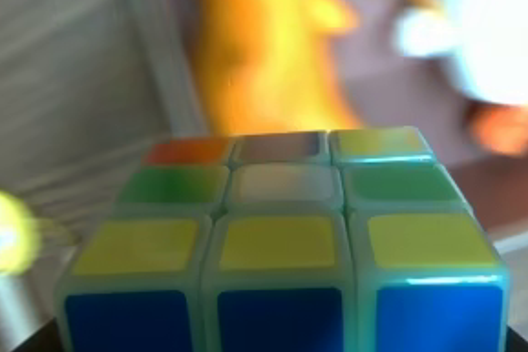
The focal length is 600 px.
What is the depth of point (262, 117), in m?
0.248
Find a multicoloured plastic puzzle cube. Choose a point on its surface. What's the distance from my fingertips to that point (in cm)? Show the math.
Where the fingertips would meet: pixel (283, 333), depth ≈ 9.5 cm
Multicoloured plastic puzzle cube: pixel (284, 283), depth ≈ 7.1 cm
Forward = object depth − fingertip depth = 7.1 − 9.5 = -2.4 cm
Right of the fingertips ≈ 0.0 cm
Down from the fingertips ≈ -1.5 cm
Straight-line distance = √(forward² + right² + down²) = √((-2.4)² + 0.0² + (-1.5)²) = 2.8 cm
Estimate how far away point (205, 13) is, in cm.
24.7
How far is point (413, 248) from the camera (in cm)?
7.6
